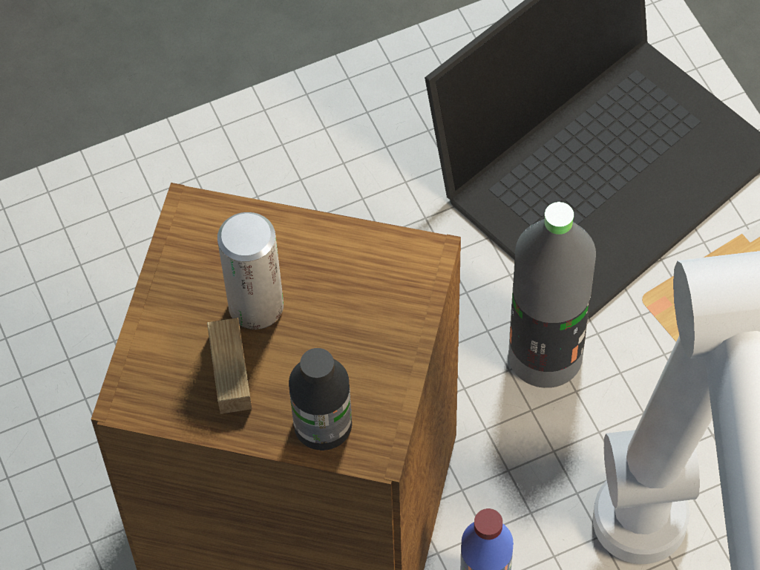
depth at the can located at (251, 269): 1.93 m
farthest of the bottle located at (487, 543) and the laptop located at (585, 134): The laptop
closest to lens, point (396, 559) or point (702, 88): Point (396, 559)
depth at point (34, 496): 2.43 m
